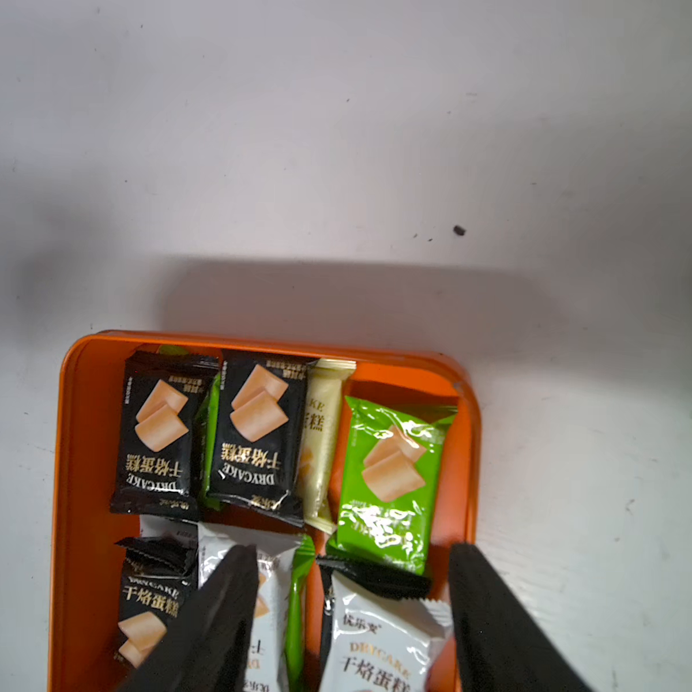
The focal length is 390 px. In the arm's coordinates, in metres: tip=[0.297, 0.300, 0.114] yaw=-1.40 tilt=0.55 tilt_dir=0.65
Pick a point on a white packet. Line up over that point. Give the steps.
White packet: at (391, 635)
Spot straight below the gripper: (399, 466)
Offset right in the image ≈ -0.001 m
Offset up in the image ≈ -0.063 m
Image right, in the arm's axes = (cos(yaw), sin(yaw)) = (cos(-1.40), sin(-1.40)) = (0.170, -0.985)
Image up, in the arm's axes = (-sin(yaw), cos(yaw)) = (0.985, 0.170)
Move = offset right × image right + offset up × image up = -0.001 × (0.170, -0.985) + (-0.063) × (0.985, 0.170) = (-0.062, -0.010) m
Goal = tip + move = (0.297, 0.300) + (-0.062, -0.010) = (0.235, 0.290) m
Distance to move = √((-0.062)² + (-0.010)²) = 0.063 m
Lined up before moving (within 0.02 m)? 0.063 ≥ 0.02, so no
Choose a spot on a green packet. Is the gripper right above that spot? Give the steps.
Green packet: at (395, 445)
Spot straight below the gripper: (399, 466)
Offset right in the image ≈ -0.002 m
Offset up in the image ≈ 0.008 m
Image right, in the arm's axes = (cos(yaw), sin(yaw)) = (cos(-1.40), sin(-1.40)) = (0.170, -0.985)
Image up, in the arm's axes = (-sin(yaw), cos(yaw)) = (0.985, 0.170)
Move = offset right × image right + offset up × image up = -0.002 × (0.170, -0.985) + 0.008 × (0.985, 0.170) = (0.008, 0.003) m
Goal = tip + move = (0.297, 0.300) + (0.008, 0.003) = (0.305, 0.303) m
Distance to move = √(0.008² + 0.003²) = 0.009 m
Lined up (within 0.02 m)? 0.009 < 0.02, so yes
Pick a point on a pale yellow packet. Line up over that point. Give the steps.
Pale yellow packet: at (330, 371)
Spot straight below the gripper: (399, 466)
Offset right in the image ≈ -0.034 m
Offset up in the image ≈ 0.039 m
Image right, in the arm's axes = (cos(yaw), sin(yaw)) = (cos(-1.40), sin(-1.40)) = (0.170, -0.985)
Image up, in the arm's axes = (-sin(yaw), cos(yaw)) = (0.985, 0.170)
Move = offset right × image right + offset up × image up = -0.034 × (0.170, -0.985) + 0.039 × (0.985, 0.170) = (0.033, 0.040) m
Goal = tip + move = (0.297, 0.300) + (0.033, 0.040) = (0.330, 0.340) m
Distance to move = √(0.033² + 0.040²) = 0.052 m
Lined up before moving (within 0.02 m)? 0.052 ≥ 0.02, so no
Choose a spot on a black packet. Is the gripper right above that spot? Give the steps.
Black packet: at (165, 380)
Spot straight below the gripper: (399, 466)
Offset right in the image ≈ -0.113 m
Offset up in the image ≈ 0.034 m
Image right, in the arm's axes = (cos(yaw), sin(yaw)) = (cos(-1.40), sin(-1.40)) = (0.170, -0.985)
Image up, in the arm's axes = (-sin(yaw), cos(yaw)) = (0.985, 0.170)
Move = offset right × image right + offset up × image up = -0.113 × (0.170, -0.985) + 0.034 × (0.985, 0.170) = (0.014, 0.117) m
Goal = tip + move = (0.297, 0.300) + (0.014, 0.117) = (0.311, 0.417) m
Distance to move = √(0.014² + 0.117²) = 0.118 m
Lined up (within 0.02 m)? 0.118 ≥ 0.02, so no
